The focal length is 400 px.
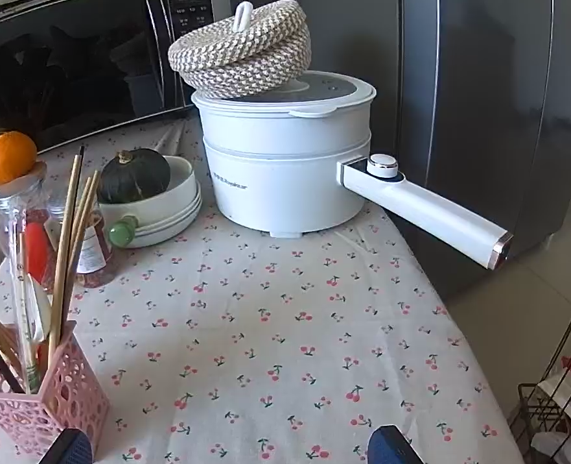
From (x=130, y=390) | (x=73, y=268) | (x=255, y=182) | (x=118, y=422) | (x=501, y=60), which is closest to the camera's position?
(x=73, y=268)

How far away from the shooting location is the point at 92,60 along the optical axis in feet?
1.784

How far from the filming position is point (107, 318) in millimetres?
401

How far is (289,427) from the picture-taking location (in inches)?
11.52

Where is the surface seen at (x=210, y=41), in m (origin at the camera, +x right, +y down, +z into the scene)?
(-0.077, -0.226, 0.423)

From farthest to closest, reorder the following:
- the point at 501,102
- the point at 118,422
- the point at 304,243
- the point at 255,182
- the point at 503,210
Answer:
the point at 503,210
the point at 501,102
the point at 304,243
the point at 255,182
the point at 118,422

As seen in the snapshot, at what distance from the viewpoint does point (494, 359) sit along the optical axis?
720 millimetres

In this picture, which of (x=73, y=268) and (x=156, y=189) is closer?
(x=73, y=268)

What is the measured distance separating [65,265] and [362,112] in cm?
36.9

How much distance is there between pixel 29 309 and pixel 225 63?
12.18 inches

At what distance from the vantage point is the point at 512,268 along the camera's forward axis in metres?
0.974

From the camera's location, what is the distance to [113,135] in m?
0.652

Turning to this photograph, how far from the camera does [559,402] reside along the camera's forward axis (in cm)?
34.0

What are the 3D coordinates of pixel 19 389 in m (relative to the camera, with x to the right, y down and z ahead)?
(-0.207, 0.114, 0.242)

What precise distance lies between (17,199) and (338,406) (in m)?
0.391

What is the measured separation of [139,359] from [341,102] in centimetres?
34.5

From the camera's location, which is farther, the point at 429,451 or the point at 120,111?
the point at 120,111

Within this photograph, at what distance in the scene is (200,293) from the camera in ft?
1.428

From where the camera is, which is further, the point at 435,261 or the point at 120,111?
the point at 435,261

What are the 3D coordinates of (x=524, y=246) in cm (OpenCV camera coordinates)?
(65.6, 0.3, 96.2)

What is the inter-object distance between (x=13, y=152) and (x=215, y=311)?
0.342 meters

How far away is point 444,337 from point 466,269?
512 millimetres

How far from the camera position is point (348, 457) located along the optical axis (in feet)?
0.879
